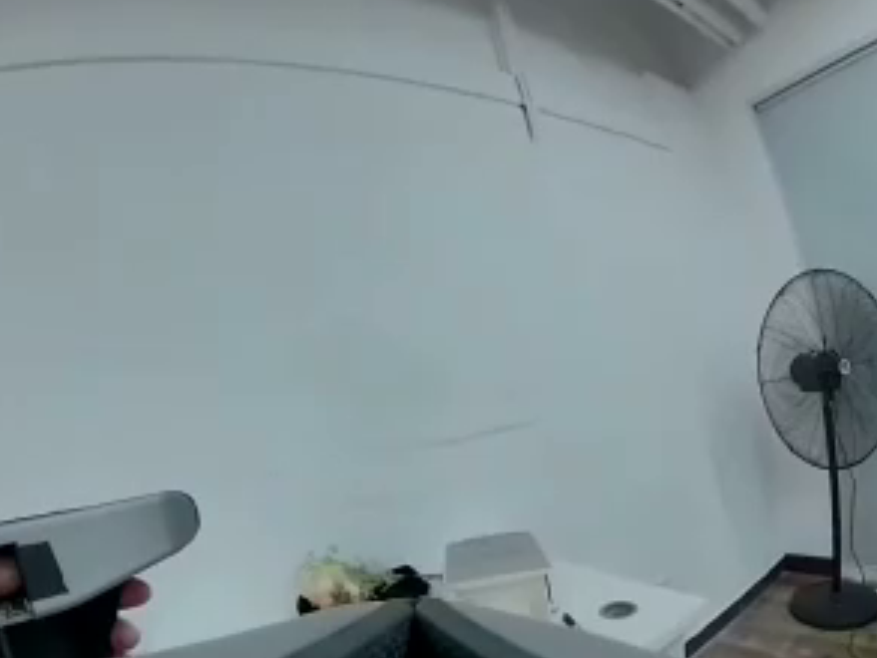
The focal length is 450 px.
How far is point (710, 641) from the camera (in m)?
1.560
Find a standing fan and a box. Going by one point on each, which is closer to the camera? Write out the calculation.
Standing fan: pixel (827, 366), depth ~ 142.8 cm
Box: pixel (501, 569), depth ~ 81.6 cm
Compare the depths: 81.6 < 142.8
Closer: box
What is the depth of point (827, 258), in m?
1.629
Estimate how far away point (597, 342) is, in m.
1.441
